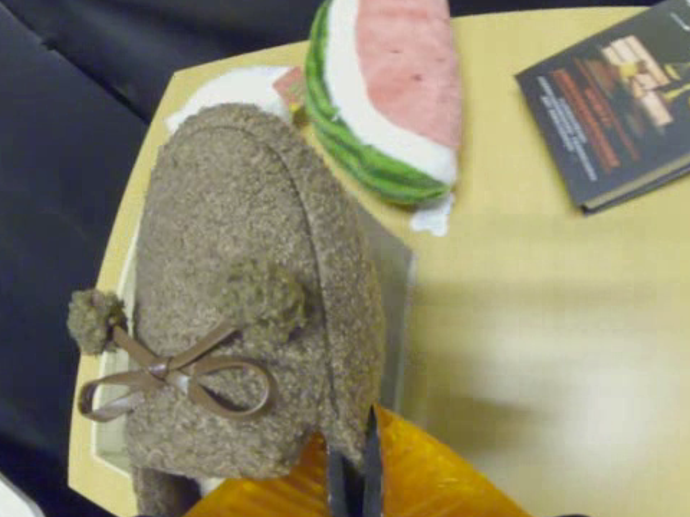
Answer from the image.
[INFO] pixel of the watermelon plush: x=390, y=86
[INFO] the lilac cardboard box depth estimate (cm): not in view
